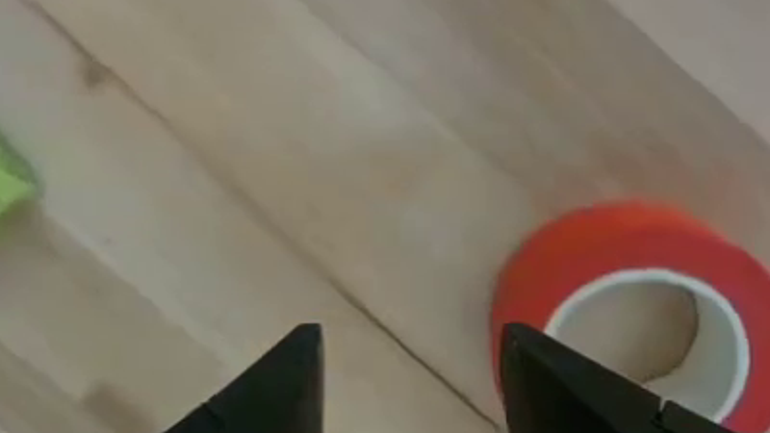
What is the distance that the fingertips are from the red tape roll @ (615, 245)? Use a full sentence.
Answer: The Euclidean distance from the gripper fingertips to the red tape roll @ (615, 245) is 6.3cm.
